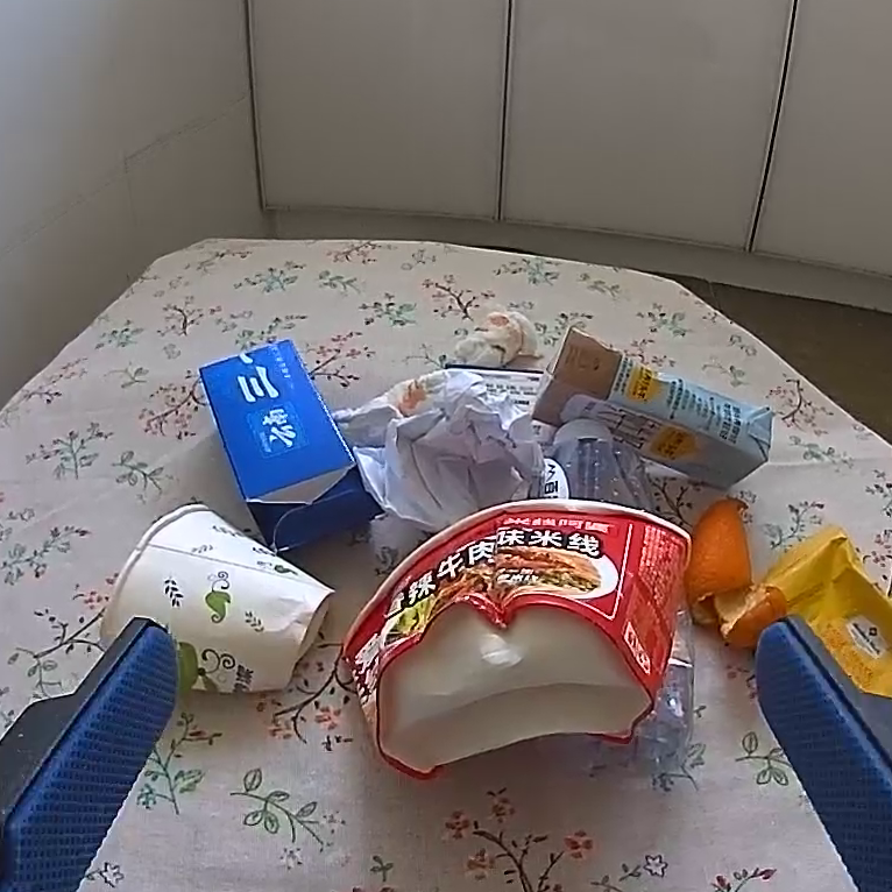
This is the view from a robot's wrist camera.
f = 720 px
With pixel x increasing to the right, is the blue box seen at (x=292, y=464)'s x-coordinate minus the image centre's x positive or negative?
negative
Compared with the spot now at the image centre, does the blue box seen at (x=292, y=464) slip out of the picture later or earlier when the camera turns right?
earlier
